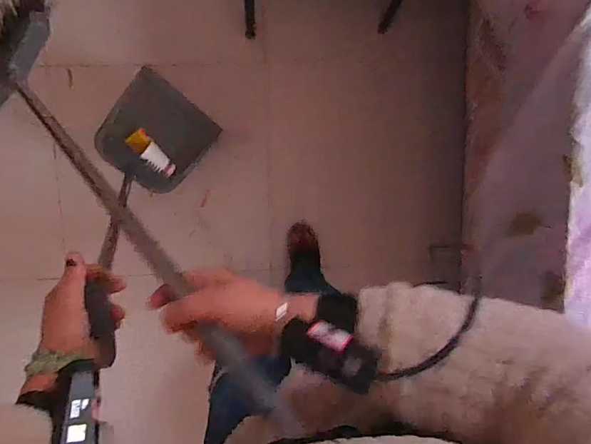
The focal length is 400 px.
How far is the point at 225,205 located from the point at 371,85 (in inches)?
23.89

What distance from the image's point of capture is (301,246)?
3.895 ft

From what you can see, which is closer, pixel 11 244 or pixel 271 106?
pixel 271 106

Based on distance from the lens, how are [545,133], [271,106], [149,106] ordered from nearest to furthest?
[545,133] → [149,106] → [271,106]

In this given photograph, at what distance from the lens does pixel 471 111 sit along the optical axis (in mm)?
1014

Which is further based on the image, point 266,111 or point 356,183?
point 356,183

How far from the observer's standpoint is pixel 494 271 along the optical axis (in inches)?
31.21

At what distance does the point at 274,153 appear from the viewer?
1247mm

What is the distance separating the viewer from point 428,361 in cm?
28.9

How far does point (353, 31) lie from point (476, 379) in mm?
1172

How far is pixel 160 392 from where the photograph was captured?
3.285ft

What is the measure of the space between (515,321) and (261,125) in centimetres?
105.5

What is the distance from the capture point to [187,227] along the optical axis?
122.0 centimetres

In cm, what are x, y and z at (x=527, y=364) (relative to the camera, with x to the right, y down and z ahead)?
(15.4, 9.4, 26.8)

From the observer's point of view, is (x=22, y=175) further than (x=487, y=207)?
Yes

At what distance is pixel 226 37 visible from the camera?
1.252 m

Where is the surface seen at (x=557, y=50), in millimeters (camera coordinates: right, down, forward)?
(386, -253, 596)

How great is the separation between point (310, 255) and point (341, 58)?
24.80 inches

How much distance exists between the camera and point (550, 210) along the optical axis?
63.6 centimetres

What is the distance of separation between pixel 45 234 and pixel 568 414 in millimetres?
2032

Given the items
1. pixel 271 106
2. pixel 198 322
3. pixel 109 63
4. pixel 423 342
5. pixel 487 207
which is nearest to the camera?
pixel 423 342

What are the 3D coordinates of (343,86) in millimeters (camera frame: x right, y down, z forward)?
(158, -450, 1340)

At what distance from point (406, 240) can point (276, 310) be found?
1.118 metres
